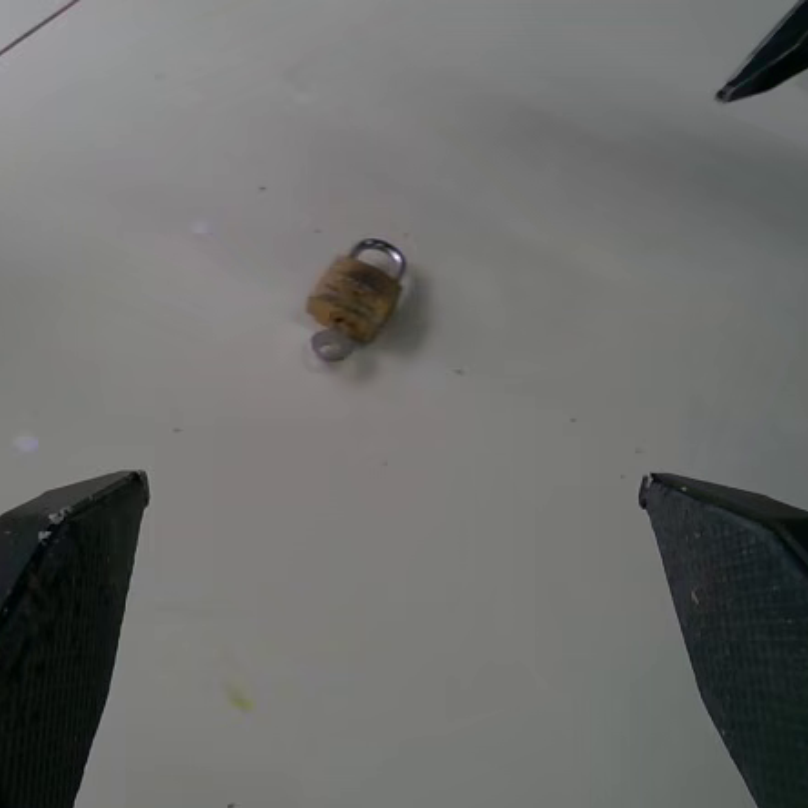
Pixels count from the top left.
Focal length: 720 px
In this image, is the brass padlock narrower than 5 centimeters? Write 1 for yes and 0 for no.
1
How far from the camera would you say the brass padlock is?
Approx. 22.1 centimeters
